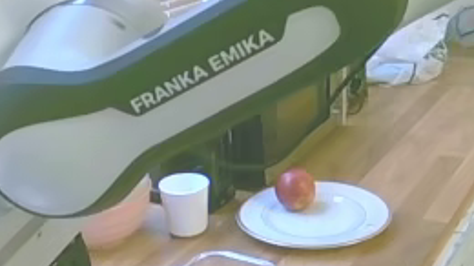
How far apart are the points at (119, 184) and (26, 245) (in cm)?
19.6
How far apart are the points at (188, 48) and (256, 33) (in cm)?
3.4
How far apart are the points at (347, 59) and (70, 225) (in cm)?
32.8
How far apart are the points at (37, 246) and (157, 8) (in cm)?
22.1
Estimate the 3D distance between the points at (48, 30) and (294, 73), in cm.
15.9
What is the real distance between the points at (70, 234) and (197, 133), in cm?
26.7
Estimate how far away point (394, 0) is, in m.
0.346
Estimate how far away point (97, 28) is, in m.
0.431
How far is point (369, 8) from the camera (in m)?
0.344
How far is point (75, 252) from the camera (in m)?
0.646
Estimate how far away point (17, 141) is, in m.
0.388
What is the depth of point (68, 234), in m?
0.619
